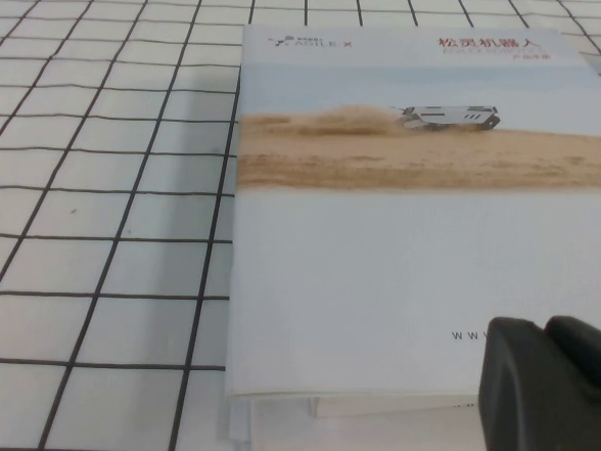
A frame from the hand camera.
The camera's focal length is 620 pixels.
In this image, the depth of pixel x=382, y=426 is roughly twenty-four centimetres.
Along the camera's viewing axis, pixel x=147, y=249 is thirty-two centimetres out.
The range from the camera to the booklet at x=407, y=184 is twenty-eight centimetres.
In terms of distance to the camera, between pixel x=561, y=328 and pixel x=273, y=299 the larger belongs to pixel x=273, y=299.
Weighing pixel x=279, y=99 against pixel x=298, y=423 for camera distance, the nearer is pixel x=298, y=423.
